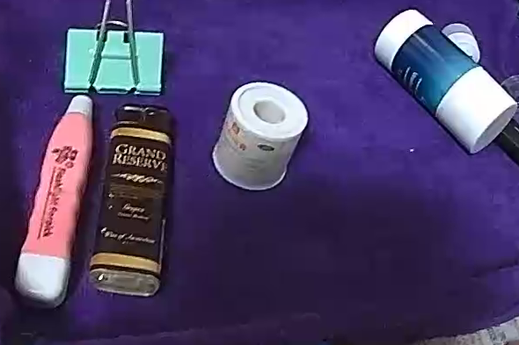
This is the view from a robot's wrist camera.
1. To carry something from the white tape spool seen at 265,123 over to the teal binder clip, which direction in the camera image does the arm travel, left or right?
Left.
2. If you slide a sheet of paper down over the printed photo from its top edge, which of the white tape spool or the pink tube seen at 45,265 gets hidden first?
The white tape spool.
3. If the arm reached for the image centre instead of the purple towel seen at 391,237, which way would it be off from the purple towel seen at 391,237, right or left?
Left.
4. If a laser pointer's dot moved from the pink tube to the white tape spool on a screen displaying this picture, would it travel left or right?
Right.
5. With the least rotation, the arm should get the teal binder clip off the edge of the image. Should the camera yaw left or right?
Right.
